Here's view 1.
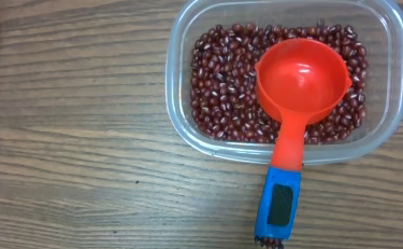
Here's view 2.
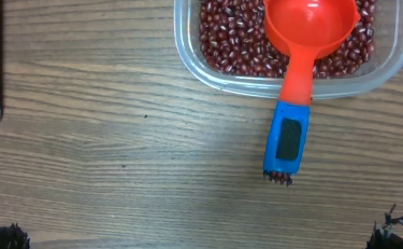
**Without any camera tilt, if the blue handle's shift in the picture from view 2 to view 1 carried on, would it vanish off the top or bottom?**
Bottom

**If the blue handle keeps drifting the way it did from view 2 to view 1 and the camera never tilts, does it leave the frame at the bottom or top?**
Bottom

